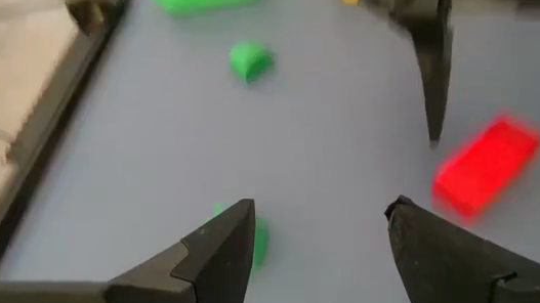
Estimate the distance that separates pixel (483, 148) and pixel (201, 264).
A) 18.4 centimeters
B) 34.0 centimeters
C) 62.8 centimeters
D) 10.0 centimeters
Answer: A
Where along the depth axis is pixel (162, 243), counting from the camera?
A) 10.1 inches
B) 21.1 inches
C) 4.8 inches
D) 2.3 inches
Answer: A
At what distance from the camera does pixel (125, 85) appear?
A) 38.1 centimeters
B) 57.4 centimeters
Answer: A
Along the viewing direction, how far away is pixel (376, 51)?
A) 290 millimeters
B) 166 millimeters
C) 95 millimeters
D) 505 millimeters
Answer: A
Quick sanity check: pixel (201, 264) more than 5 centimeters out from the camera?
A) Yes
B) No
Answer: A
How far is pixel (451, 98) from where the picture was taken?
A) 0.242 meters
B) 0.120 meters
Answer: A
